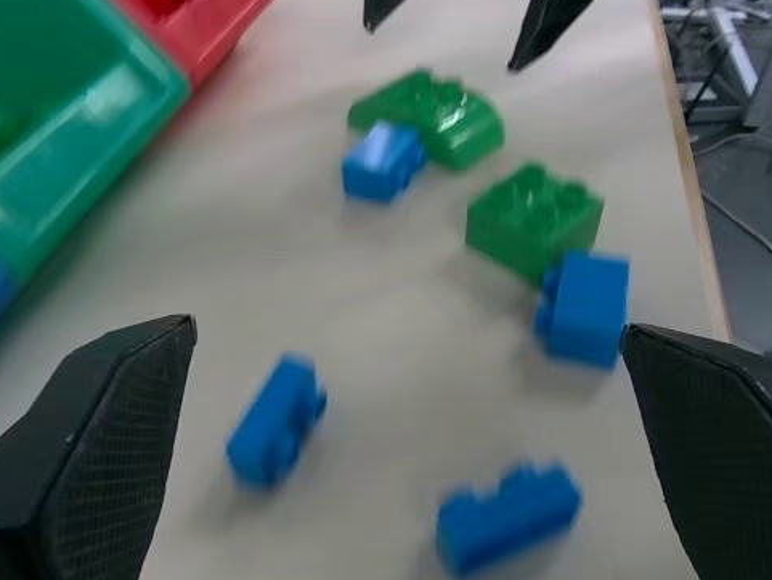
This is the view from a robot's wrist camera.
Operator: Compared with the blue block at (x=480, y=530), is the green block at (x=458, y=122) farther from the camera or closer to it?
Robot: farther
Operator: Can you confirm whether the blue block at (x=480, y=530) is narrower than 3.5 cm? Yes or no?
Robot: Yes
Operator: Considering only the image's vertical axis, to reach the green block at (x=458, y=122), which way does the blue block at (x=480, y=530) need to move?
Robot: up
